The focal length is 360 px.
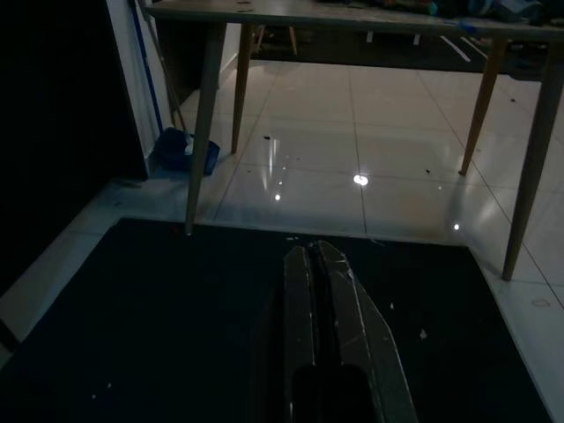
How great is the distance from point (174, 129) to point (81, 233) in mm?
628

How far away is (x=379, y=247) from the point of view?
1269 mm

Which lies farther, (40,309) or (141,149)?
(141,149)

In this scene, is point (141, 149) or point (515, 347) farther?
point (141, 149)

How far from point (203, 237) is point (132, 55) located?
0.731 meters

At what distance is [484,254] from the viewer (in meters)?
1.255

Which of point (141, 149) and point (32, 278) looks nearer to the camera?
point (32, 278)

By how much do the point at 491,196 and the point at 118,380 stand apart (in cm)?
151.3

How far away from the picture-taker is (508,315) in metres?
1.056

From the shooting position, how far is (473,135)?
4.926 feet

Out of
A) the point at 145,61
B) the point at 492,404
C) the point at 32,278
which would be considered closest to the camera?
the point at 492,404

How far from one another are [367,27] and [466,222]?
91.2 centimetres

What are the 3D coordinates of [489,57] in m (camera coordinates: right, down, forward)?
(0.719, -0.541, 1.286)

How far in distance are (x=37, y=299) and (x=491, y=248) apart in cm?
147.9

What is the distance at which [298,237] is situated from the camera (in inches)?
50.82

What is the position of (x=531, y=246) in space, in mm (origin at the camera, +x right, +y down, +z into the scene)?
(878, 133, 1297)

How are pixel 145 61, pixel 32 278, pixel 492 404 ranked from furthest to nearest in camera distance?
pixel 145 61
pixel 32 278
pixel 492 404

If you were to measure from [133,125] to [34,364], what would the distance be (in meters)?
0.881

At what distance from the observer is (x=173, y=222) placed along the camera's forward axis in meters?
1.335

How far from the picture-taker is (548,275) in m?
1.188

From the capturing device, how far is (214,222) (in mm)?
1347

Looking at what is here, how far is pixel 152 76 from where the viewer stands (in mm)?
1484

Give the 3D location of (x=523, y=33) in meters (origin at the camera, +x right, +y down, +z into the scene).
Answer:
(0.503, -0.376, 0.771)
